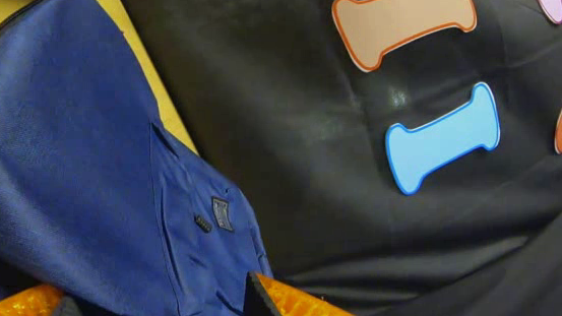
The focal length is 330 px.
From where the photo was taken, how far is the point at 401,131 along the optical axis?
24.35 inches

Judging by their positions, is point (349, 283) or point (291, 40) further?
point (349, 283)

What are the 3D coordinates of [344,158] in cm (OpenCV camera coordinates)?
(12.6, 0.1, 63.6)

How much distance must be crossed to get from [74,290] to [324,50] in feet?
1.82

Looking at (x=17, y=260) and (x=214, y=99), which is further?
(x=214, y=99)

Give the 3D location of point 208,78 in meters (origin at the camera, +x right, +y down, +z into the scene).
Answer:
(-0.127, -0.164, 0.565)

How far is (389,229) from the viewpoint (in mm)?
723

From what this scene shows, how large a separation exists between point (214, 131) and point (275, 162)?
0.444 ft

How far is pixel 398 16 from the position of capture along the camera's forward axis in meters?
0.51

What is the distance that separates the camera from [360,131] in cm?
61.5

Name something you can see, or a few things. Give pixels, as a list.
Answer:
- blue schoolbag (78,172)

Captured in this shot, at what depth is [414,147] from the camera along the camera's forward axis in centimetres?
63.6

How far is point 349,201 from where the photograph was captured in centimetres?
67.9

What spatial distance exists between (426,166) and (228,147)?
426mm

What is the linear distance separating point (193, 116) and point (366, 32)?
0.37 meters

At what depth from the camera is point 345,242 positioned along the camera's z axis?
73.0cm

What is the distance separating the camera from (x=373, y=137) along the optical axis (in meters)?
0.62

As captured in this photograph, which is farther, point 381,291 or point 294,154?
point 381,291
